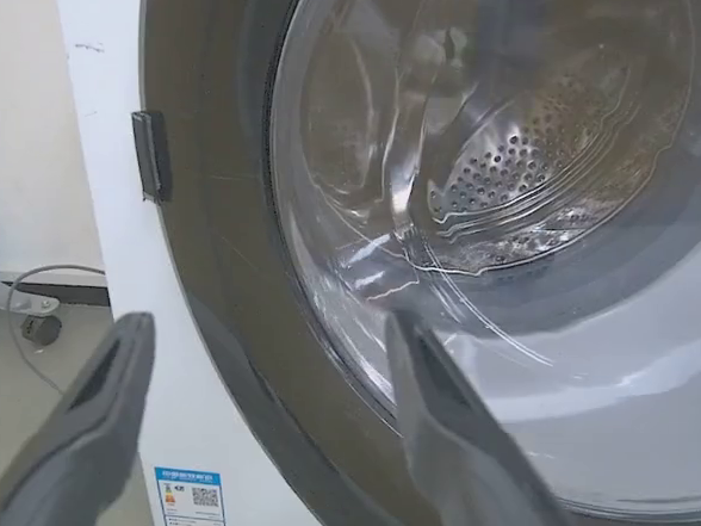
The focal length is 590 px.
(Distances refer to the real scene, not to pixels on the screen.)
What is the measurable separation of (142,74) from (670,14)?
1.088ft

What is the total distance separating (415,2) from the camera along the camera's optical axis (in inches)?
15.45

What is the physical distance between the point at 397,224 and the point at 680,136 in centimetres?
20.1

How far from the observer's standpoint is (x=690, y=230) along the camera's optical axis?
0.44 meters

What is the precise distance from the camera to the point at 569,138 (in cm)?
43.7

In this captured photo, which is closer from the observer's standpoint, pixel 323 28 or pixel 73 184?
pixel 323 28

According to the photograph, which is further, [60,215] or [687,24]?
[60,215]

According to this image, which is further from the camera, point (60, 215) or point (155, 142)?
point (60, 215)

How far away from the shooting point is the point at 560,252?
1.529 feet

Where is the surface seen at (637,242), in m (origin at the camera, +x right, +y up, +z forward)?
(0.208, 0.014, 0.452)

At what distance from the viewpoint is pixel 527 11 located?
1.298ft

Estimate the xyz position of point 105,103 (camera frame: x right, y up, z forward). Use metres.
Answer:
(-0.170, 0.110, 0.392)

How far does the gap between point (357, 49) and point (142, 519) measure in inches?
22.80

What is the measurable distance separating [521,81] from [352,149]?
0.12 meters

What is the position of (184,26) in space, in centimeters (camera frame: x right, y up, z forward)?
(-10.0, 14.1, 34.5)

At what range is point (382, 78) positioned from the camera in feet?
1.37

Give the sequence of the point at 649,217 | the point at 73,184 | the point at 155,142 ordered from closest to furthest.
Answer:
the point at 155,142
the point at 649,217
the point at 73,184

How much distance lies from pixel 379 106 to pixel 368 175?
5.1 cm

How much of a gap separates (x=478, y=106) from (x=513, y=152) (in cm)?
4.3

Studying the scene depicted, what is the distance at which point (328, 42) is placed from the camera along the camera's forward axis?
1.282 feet

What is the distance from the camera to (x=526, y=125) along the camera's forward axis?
1.431 ft

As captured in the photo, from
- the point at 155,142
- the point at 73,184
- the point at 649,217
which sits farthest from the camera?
the point at 73,184

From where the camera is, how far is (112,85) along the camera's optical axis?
0.39 meters
